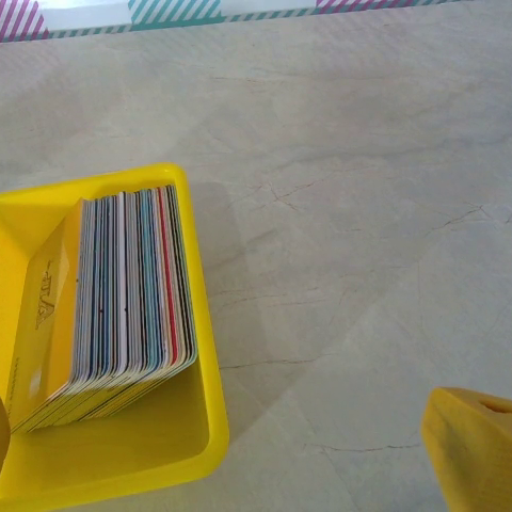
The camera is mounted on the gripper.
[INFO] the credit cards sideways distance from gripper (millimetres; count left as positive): 31
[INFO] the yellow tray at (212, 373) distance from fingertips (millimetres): 32
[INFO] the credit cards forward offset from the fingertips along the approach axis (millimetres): 57
